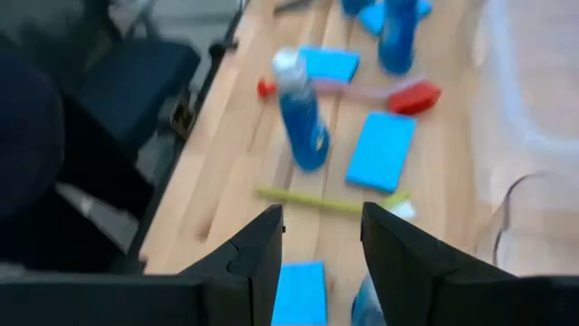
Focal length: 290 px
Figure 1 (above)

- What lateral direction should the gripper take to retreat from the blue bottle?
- left
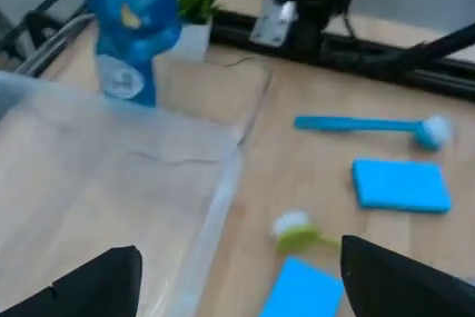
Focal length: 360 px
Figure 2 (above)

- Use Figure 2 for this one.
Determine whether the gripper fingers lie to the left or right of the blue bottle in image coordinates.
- right
